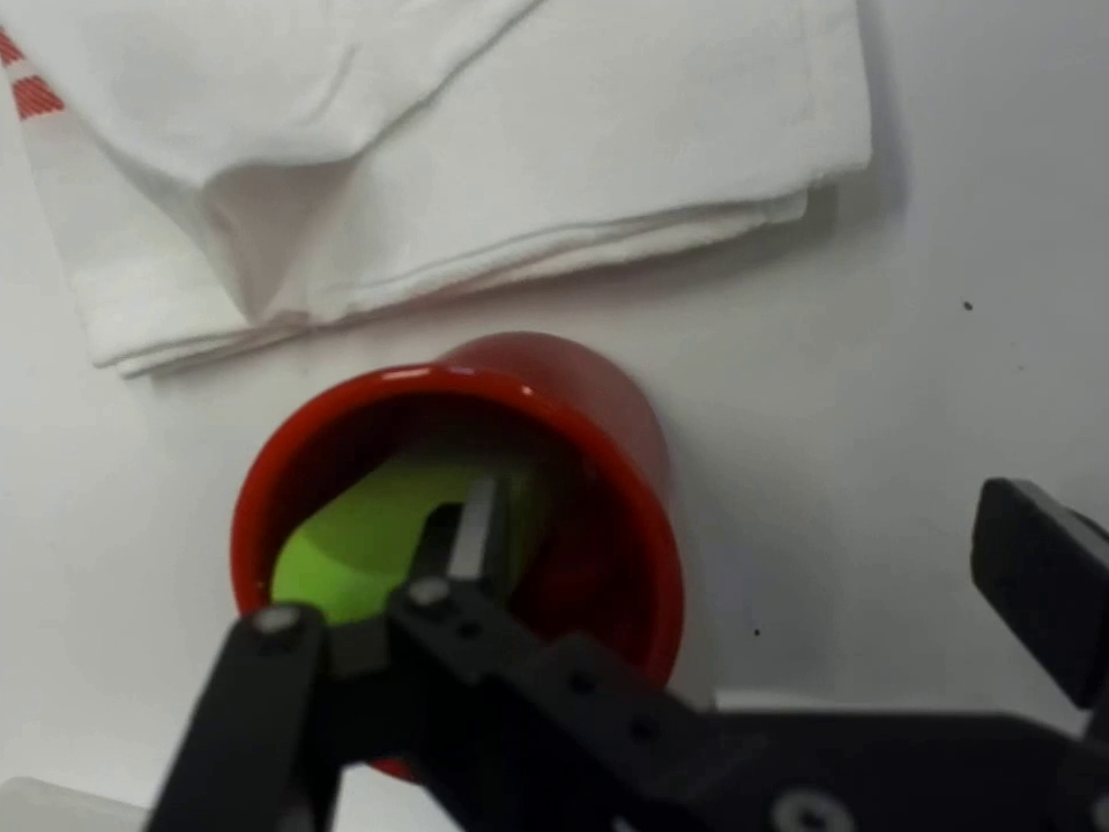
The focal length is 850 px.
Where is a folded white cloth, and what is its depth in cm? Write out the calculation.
Pixel: (577, 163)
Edge pixels: (38, 189), (806, 189)
Span in pixels = 806 - 38 = 768 px
Real span ≈ 20.6 cm
Distance = focal length · real span / span in pixels = 850 · 20.6 / 768 = 22.8 cm
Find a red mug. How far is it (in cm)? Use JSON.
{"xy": [600, 566], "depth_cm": 22.8}
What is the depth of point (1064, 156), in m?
0.200
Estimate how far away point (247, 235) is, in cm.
19.7
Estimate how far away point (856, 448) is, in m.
0.225
